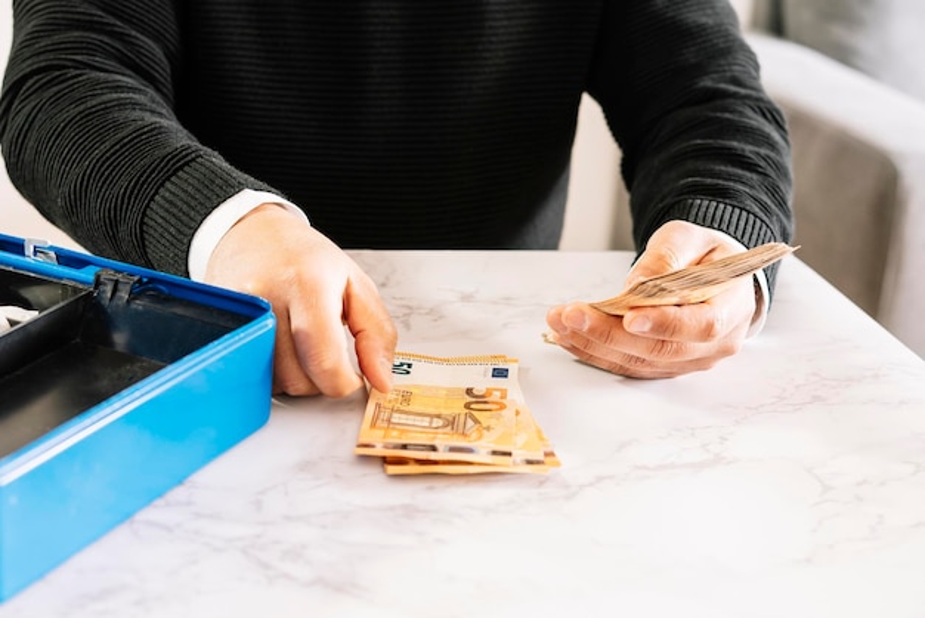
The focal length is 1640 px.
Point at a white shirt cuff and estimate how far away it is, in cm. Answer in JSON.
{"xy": [226, 223], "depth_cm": 88.1}
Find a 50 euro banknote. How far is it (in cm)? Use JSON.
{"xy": [454, 419], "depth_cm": 81.7}
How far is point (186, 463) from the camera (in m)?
0.763
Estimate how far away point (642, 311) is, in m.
0.868
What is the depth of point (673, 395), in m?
0.869
